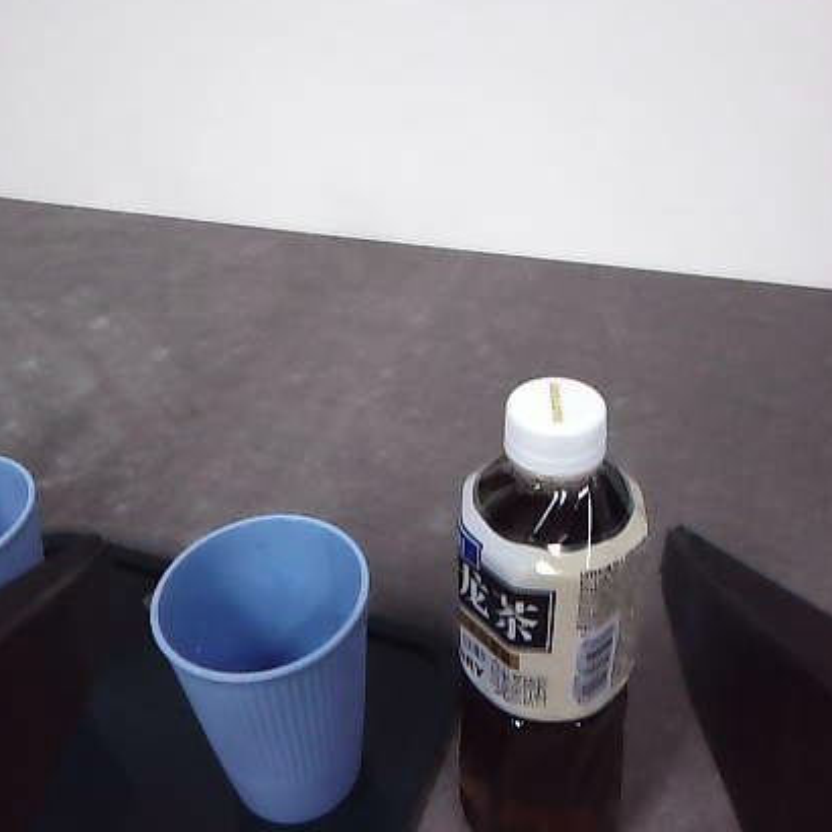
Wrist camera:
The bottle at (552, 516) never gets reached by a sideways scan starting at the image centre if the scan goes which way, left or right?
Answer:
left
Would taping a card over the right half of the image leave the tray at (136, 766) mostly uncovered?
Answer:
yes
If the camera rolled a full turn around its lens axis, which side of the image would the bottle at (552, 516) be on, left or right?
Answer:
right
